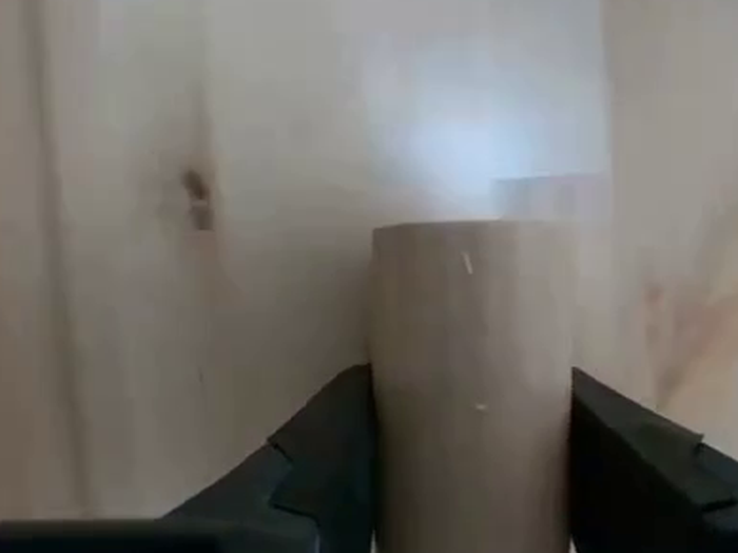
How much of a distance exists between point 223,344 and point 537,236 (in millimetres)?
59

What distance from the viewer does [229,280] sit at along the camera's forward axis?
4.38 inches

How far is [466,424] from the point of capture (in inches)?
3.22

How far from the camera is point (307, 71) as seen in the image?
110 mm

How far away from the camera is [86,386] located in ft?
0.366

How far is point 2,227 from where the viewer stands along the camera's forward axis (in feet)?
0.364

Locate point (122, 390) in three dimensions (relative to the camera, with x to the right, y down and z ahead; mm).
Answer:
(-43, 20, 112)

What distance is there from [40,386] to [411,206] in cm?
7.3

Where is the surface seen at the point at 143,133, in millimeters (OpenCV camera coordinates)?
(-39, -25, 111)

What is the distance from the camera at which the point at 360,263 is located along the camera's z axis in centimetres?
11.1

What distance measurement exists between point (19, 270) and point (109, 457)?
36 mm

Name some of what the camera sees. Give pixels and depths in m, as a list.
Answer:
- plain light wooden cylinder [472, 379]: 0.081 m

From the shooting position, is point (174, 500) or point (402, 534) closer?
point (402, 534)

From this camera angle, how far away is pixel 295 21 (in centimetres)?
11.0

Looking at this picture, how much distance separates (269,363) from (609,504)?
6.1cm

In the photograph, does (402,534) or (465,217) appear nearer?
(402,534)

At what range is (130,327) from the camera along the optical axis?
0.111 m
